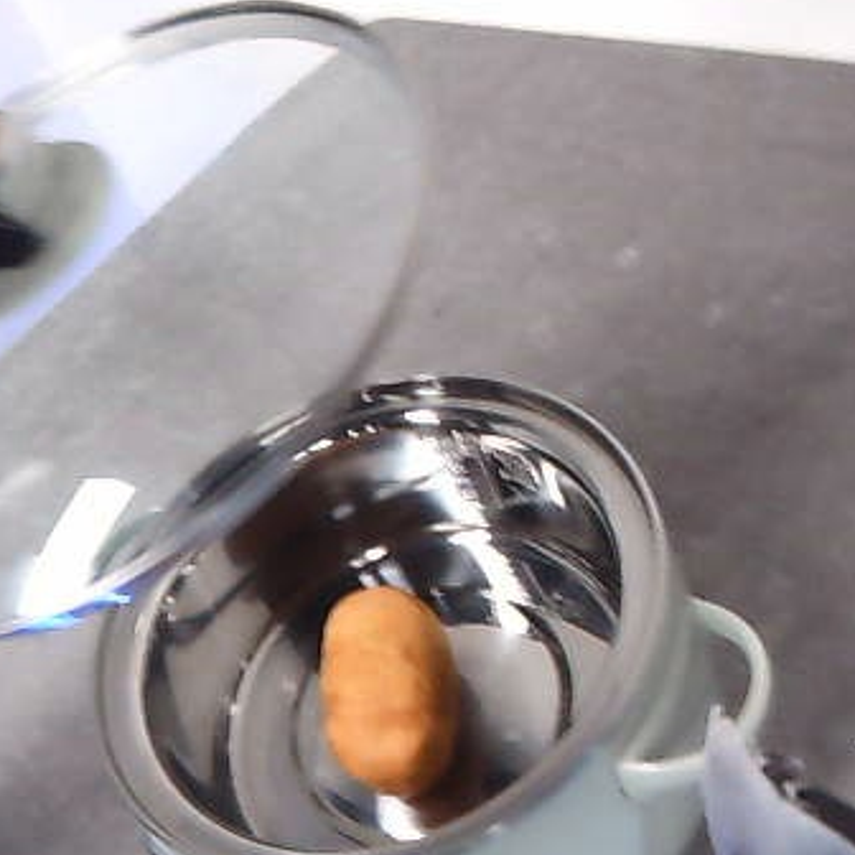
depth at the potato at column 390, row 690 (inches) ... 18.0
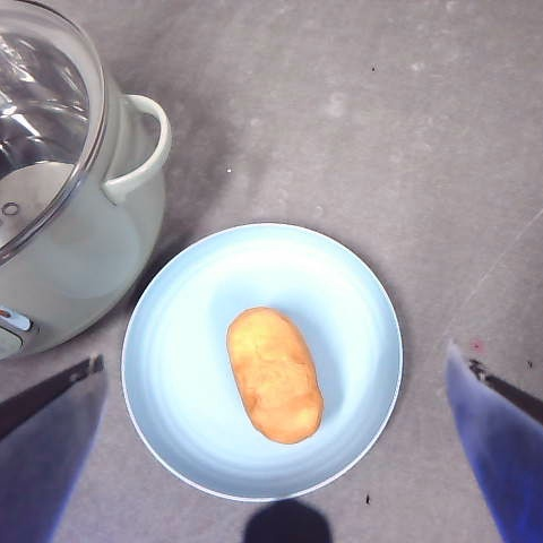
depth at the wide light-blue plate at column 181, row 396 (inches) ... 14.7
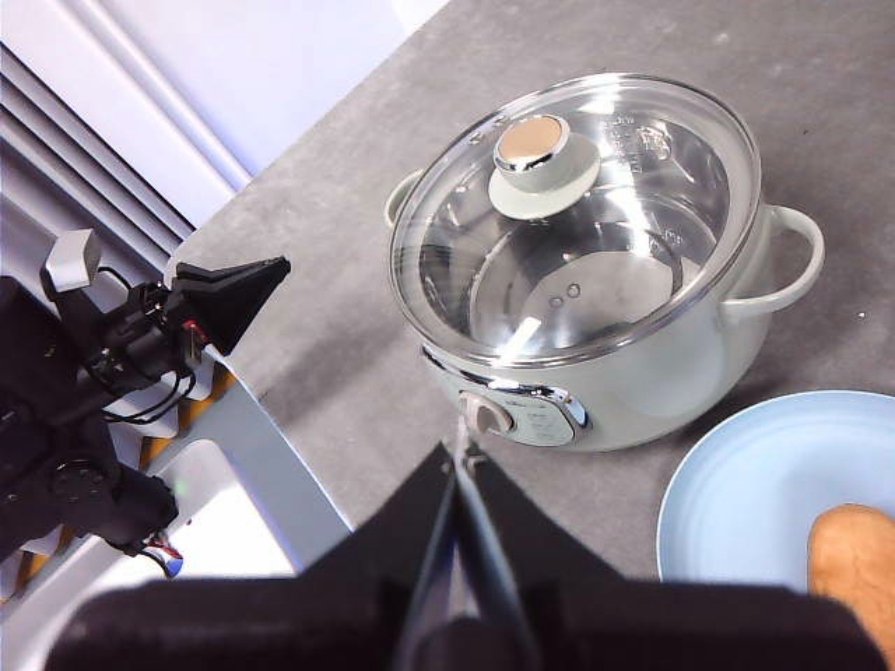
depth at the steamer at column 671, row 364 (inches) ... 14.0
